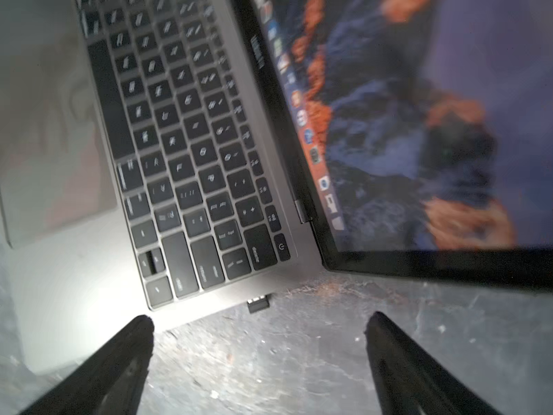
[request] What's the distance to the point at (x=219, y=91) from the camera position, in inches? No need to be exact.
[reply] 7 inches.
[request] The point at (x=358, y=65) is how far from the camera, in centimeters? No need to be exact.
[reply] 10 centimeters.
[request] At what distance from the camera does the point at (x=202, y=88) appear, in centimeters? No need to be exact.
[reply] 17 centimeters.
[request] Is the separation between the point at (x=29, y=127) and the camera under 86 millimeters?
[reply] Nope.
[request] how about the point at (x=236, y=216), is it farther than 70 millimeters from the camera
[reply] Yep.
